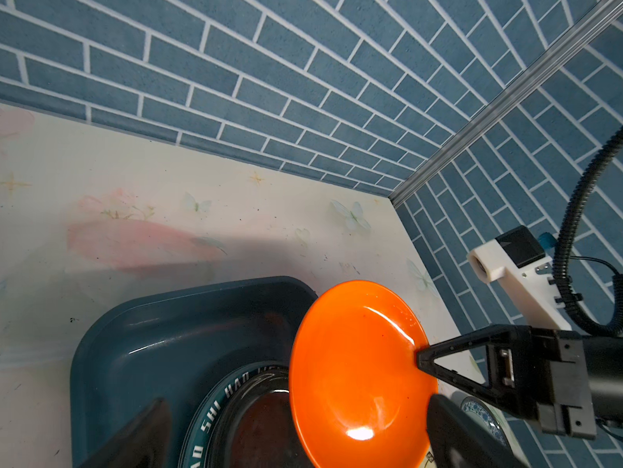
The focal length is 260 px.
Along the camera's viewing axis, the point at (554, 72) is 61.9 centimeters out.
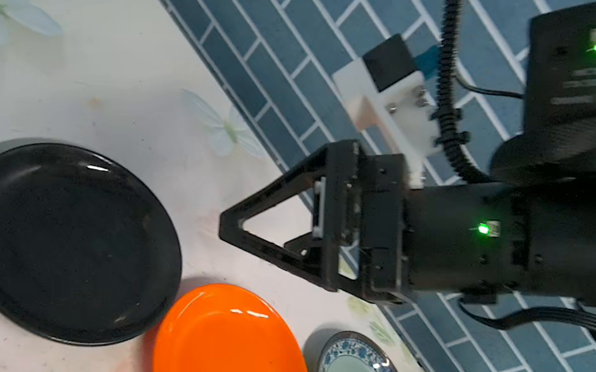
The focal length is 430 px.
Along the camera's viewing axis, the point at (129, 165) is 38.6 centimeters out.
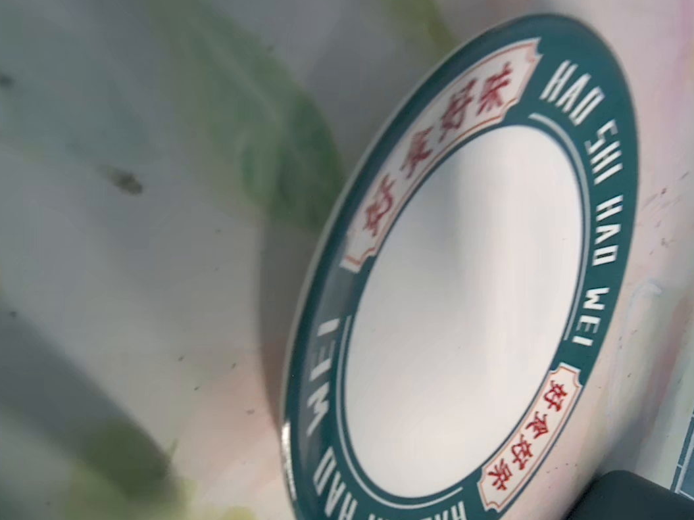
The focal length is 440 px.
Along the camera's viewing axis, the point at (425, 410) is 15.3 centimeters out.
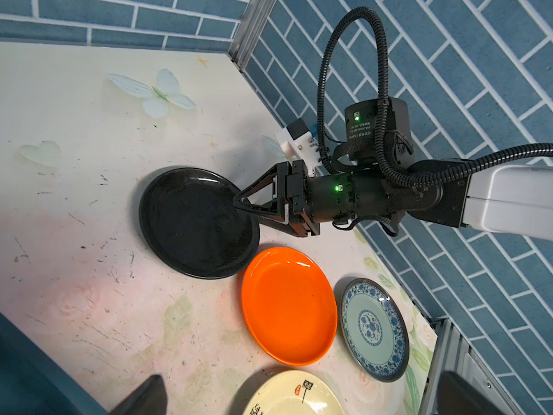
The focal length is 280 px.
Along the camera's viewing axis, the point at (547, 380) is 47.9 centimeters out.
